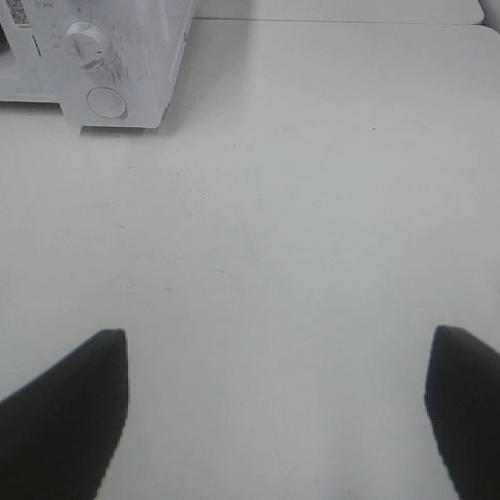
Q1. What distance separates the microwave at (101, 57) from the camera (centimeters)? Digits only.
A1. 44.5

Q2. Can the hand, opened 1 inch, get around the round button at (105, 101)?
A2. no

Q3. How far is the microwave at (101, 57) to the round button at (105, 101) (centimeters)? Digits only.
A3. 6.0

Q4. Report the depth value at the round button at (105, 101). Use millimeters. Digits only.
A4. 498

